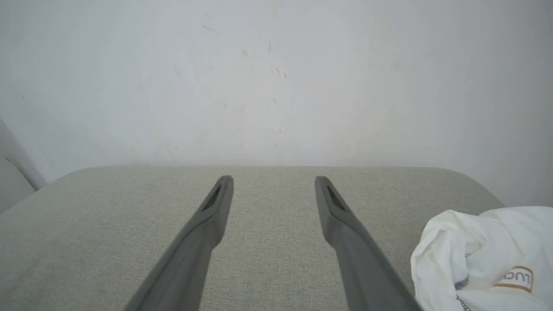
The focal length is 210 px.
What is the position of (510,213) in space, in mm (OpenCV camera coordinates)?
(257, 64, 218)

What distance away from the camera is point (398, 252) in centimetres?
27.5

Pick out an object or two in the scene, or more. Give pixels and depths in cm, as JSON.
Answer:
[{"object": "garment", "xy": [479, 255], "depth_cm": 19.9}]

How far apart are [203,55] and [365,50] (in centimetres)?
40.1

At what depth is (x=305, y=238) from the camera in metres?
0.306

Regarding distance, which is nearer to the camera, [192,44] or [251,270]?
[251,270]

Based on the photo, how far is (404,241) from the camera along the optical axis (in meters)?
0.290

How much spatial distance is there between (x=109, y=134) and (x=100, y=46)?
0.288 meters

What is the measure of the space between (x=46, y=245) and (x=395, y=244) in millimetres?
556

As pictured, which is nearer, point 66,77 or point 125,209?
point 125,209

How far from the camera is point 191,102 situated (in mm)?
617

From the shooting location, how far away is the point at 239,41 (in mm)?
520

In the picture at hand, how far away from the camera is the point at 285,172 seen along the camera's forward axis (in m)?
0.478

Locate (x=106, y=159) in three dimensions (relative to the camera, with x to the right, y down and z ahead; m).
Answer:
(-0.630, 0.018, 0.780)

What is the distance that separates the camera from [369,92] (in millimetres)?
536

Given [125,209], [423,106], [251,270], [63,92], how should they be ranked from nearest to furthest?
[251,270] < [125,209] < [423,106] < [63,92]

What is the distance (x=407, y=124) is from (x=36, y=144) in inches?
52.28

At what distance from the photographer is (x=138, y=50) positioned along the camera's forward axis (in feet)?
1.859
